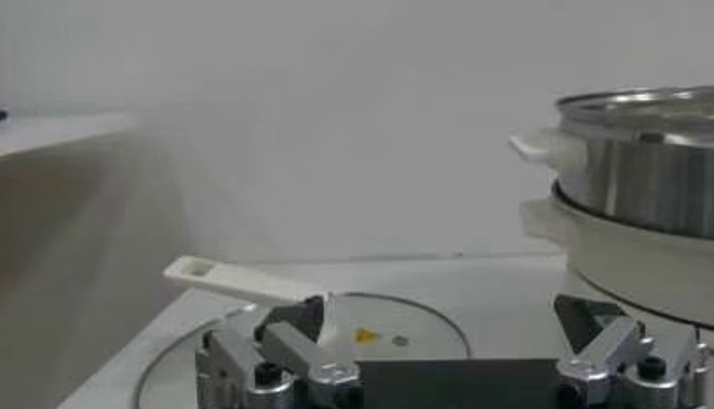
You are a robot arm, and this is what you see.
How far does the camera sit from the spot at (x=204, y=165)? Give it in centimeters. Answer in JSON.
Answer:
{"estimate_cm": 76.5}
How far do you reckon the spot at (x=593, y=190) is from the spot at (x=173, y=399)? Give it in centimeters. Answer in JSON.
Answer:
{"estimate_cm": 36.5}
Which is at less depth: the spot at (x=637, y=148) or the spot at (x=173, y=399)? Answer in JSON.
Answer:
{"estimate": "spot at (x=637, y=148)"}
Quick one: depth of the spot at (x=132, y=211)? Give it in centimeters. Answer in JSON.
Answer:
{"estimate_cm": 79.5}
The spot at (x=132, y=211) is how far from the spot at (x=637, y=148)? Give it in centimeters. Answer in JSON.
Answer:
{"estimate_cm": 65.5}
Is the spot at (x=480, y=315) or is the spot at (x=593, y=190) the farther one from the camera? Answer in JSON.
Answer:
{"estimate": "spot at (x=480, y=315)"}
Next, the distance between the spot at (x=519, y=86) and the spot at (x=480, y=315). Give it in centimeters. Answer in JSON.
Answer:
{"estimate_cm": 28.4}
